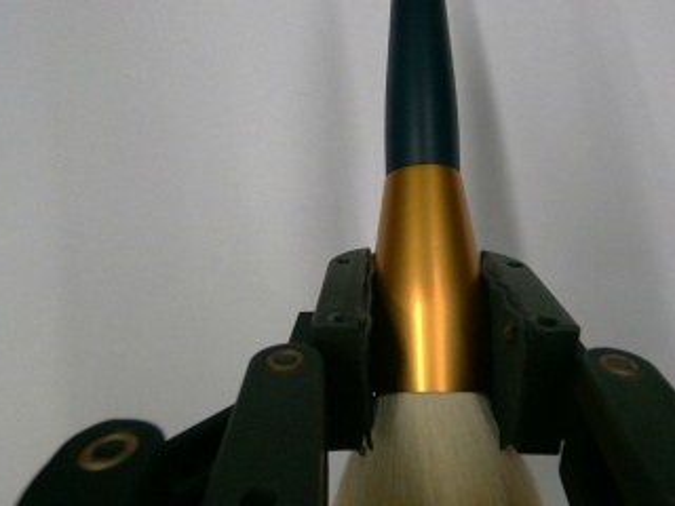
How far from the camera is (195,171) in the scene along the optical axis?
19.1 centimetres

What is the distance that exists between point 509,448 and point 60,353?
172 millimetres

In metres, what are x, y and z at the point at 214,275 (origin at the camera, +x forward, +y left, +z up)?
(0.182, 0.047, -0.009)

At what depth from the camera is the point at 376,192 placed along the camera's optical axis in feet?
0.601

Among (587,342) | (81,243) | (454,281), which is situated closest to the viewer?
(454,281)

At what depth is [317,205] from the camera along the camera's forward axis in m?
0.184

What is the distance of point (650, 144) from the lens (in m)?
0.179

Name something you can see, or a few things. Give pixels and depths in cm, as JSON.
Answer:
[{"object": "gold ferrule", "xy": [422, 285], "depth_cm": 8.4}]

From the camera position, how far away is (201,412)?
173mm

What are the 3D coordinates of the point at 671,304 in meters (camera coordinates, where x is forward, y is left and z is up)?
(0.167, -0.130, -0.020)

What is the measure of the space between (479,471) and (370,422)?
19 millimetres

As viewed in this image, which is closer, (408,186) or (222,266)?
(408,186)

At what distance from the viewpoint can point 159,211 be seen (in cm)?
18.9

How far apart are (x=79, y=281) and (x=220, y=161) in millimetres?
71

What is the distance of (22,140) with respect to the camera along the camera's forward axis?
19.9 cm

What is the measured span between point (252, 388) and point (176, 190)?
144 millimetres

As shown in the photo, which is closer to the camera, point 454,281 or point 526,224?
point 454,281

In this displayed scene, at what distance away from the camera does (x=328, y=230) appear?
182 mm
